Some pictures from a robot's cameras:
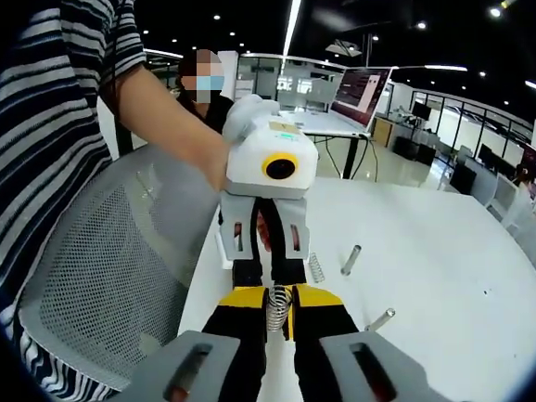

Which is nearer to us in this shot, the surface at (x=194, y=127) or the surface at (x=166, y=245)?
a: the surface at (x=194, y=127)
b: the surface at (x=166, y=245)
a
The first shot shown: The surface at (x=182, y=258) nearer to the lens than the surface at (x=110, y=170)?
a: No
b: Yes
a
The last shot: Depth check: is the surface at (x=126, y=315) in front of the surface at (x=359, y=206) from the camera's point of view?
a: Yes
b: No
a
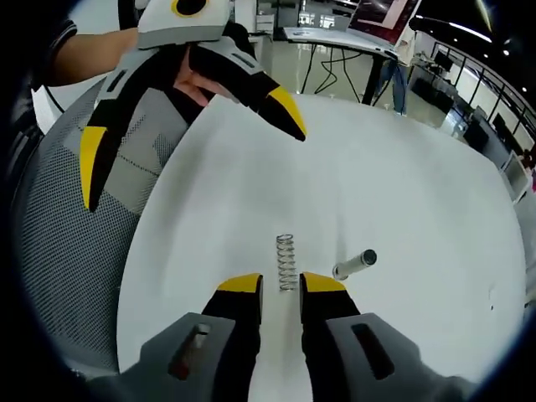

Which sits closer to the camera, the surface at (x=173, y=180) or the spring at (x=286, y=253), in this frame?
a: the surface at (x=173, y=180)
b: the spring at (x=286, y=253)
b
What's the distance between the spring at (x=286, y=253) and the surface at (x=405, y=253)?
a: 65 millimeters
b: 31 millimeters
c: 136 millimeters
c
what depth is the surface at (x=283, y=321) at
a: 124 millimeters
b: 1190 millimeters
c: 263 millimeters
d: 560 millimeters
a
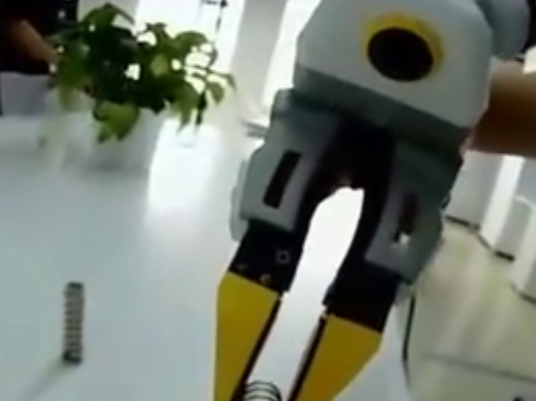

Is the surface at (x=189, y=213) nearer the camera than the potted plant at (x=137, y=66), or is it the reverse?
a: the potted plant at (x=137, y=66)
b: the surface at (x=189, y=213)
b
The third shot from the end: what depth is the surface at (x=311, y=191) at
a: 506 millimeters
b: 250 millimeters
a
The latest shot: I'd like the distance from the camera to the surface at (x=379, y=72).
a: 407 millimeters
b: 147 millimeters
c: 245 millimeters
b
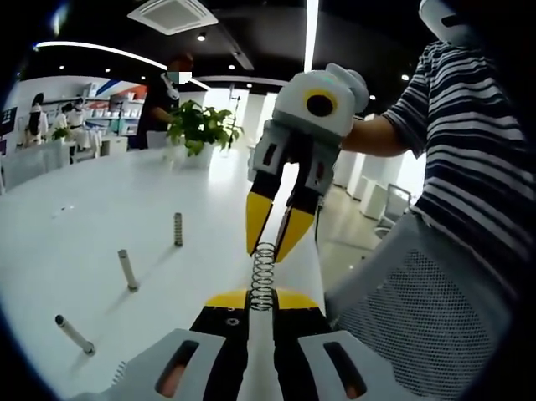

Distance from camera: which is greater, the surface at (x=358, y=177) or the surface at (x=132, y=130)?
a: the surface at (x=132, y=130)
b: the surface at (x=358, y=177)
b
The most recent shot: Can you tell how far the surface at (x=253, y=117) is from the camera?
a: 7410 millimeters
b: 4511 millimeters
b
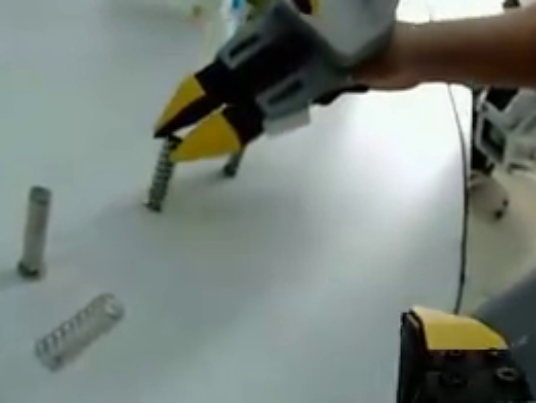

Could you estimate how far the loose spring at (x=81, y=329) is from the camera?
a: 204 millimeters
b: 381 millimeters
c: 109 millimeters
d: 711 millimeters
a
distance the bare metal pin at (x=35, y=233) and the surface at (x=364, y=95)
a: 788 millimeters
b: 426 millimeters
a
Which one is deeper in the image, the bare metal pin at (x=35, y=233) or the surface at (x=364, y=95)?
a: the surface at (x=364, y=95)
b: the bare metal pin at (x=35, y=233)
a
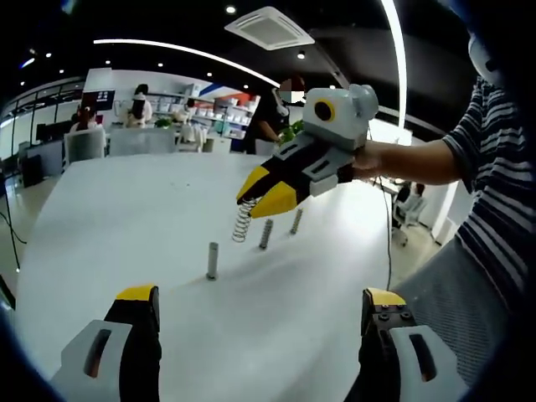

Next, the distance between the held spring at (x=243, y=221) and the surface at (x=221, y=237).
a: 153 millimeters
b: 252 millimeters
a
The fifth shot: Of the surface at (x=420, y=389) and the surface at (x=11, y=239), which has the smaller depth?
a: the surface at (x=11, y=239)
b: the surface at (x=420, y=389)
b
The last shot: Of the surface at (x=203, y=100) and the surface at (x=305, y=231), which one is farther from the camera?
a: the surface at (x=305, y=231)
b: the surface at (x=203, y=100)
b
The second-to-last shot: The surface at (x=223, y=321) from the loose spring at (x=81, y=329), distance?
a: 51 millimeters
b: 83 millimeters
b
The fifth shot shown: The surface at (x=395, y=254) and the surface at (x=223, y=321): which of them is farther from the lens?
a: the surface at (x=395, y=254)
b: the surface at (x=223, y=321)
a
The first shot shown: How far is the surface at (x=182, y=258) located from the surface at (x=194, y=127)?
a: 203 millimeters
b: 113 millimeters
a
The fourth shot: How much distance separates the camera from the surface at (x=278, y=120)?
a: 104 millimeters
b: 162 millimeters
b
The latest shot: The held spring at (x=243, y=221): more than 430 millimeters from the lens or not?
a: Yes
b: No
b
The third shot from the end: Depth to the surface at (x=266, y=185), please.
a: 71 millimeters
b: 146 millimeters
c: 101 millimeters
b
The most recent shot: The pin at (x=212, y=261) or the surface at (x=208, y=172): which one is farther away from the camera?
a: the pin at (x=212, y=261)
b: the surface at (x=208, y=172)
b
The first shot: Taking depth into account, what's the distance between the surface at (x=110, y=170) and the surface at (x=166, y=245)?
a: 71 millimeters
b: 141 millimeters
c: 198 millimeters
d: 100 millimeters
b
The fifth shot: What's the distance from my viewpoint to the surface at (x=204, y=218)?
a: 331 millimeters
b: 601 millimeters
a
